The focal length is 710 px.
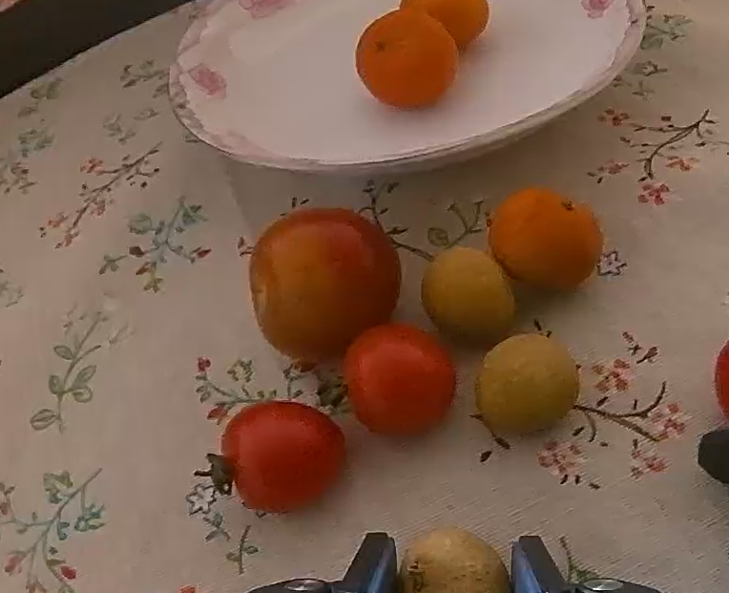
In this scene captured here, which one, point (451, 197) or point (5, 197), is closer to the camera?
point (451, 197)

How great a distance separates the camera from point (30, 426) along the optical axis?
0.22m

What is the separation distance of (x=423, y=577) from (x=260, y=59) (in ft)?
0.76

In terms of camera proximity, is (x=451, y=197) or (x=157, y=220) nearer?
(x=451, y=197)

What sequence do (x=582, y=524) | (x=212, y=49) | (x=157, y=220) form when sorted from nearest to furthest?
(x=582, y=524)
(x=157, y=220)
(x=212, y=49)

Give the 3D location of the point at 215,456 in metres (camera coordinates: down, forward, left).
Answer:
(0.039, 0.174, 0.038)

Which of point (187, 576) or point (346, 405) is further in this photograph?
point (346, 405)

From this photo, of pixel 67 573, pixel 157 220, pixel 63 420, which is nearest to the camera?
pixel 67 573

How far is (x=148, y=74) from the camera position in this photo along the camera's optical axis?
1.108 ft

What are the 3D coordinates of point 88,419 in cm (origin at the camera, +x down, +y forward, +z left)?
(3.7, 21.7, 9.0)

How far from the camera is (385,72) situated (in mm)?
245

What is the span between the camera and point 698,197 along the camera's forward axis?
0.707 ft

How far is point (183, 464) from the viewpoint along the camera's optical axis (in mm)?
200

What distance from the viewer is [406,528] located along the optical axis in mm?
175

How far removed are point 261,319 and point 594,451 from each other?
0.317 feet

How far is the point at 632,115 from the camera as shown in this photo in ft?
0.82

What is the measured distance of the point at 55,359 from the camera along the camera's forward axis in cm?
23.5

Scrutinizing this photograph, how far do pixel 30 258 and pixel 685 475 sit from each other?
0.834 feet

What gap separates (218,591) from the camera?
174mm

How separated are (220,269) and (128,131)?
0.11 m

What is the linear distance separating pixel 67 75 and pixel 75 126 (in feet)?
0.17

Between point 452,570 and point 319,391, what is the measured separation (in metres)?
0.08

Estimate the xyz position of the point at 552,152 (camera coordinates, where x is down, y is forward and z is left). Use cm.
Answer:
(-5.2, 24.2, -6.5)
